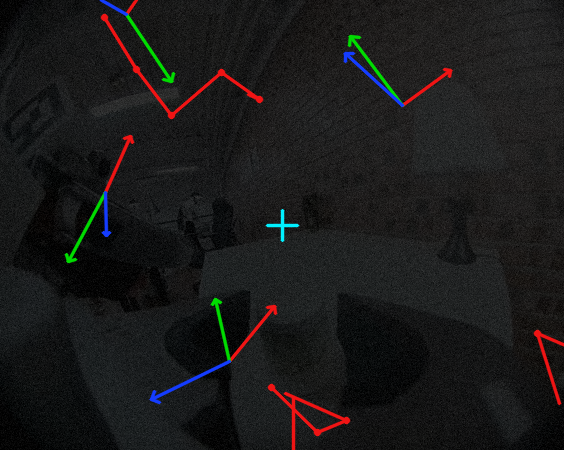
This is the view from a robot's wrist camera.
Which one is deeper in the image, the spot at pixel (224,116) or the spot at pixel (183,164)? The spot at pixel (183,164) is the farther one.
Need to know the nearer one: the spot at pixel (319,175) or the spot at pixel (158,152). The spot at pixel (319,175) is nearer.
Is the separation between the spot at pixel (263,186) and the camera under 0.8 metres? Nope.
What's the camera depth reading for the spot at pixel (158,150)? About 3.00 metres from the camera.
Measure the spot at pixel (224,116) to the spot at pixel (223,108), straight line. It comes to 0.22 metres.
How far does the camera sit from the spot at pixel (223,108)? I'd say 1.94 metres.
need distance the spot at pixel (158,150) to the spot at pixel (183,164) About 1.21 metres.
